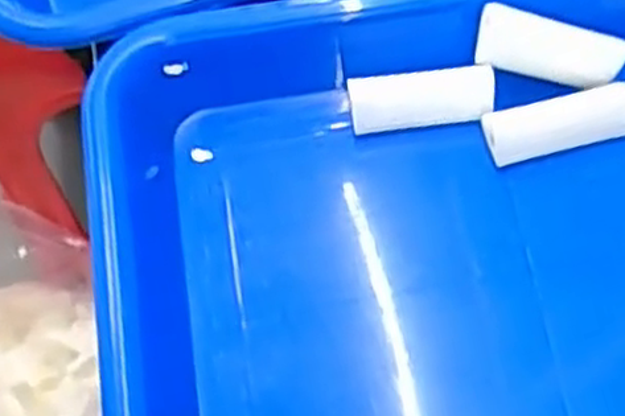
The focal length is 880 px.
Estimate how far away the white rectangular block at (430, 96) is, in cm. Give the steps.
Edges: (348, 107), (494, 92)
Real span ~ 4.7 cm
Apparent span = sqrt((494 - 348)**2 + (107 - 92)**2) = 147 px
Depth = focal length * real span / apparent span = 880 * 4.7 / 147 = 28.1 cm
